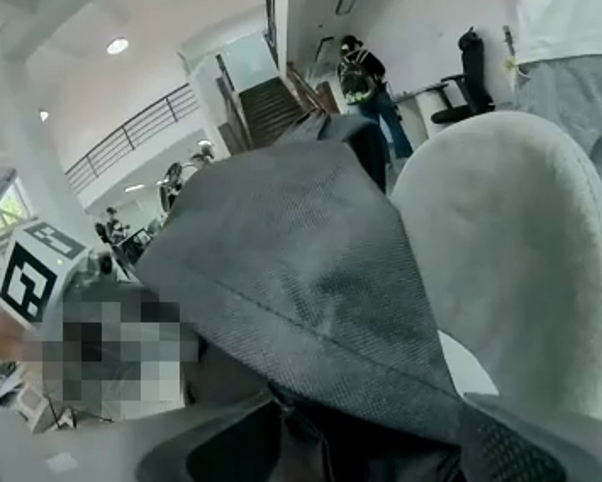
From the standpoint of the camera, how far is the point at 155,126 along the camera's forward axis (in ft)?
22.008

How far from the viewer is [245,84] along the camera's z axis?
287.22 inches

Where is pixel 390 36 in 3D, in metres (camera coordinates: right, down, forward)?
(1.077, -2.926, 2.982)

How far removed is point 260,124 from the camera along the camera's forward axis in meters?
5.278

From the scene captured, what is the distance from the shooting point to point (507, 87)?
63.23 inches

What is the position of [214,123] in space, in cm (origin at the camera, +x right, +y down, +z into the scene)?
(-115.2, -150.6, 326.1)

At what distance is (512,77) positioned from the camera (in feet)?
4.392

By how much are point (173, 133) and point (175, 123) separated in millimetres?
281

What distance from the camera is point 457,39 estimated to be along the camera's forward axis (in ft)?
6.424

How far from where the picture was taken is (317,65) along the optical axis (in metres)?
4.866

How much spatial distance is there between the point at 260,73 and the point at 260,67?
230 mm

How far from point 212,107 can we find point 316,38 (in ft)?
7.663

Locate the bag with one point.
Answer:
(304, 277)

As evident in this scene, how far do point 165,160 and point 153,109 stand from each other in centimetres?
144.9

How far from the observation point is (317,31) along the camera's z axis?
12.680ft
